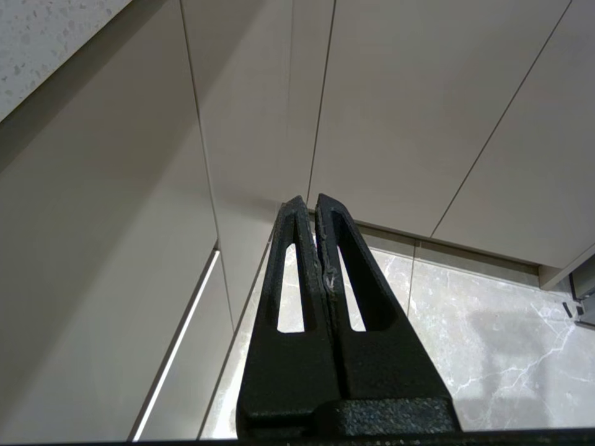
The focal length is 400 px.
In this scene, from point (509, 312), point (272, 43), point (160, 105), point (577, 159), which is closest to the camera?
point (160, 105)

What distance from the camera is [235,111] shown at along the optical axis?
47.3 centimetres

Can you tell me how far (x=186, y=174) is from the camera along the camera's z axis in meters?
0.383

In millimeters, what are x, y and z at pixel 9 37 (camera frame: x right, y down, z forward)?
(-103, -66, 138)

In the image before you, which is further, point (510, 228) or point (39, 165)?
point (510, 228)

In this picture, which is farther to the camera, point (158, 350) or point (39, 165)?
point (158, 350)

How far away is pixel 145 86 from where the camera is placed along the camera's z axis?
0.906ft

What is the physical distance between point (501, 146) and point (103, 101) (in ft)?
2.335

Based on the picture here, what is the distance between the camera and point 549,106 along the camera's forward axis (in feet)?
2.189

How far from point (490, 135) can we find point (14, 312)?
758mm

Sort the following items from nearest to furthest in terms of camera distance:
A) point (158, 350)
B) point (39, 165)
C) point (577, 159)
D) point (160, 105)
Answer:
point (39, 165) → point (160, 105) → point (158, 350) → point (577, 159)

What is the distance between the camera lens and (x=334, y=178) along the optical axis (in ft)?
3.055

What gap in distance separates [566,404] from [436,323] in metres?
0.317

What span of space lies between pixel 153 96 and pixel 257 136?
1.011ft

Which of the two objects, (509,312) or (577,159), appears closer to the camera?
(577,159)

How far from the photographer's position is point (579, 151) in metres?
0.717

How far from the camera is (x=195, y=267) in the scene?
0.470 metres

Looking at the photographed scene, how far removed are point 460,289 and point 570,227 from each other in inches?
11.10

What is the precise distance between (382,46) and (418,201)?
382mm

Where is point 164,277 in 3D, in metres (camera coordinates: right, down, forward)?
(-0.131, 0.053, 0.387)

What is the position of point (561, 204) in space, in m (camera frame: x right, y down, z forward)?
(0.529, -0.036, 0.824)

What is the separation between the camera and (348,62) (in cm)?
69.0

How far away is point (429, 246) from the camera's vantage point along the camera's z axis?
1.097 m
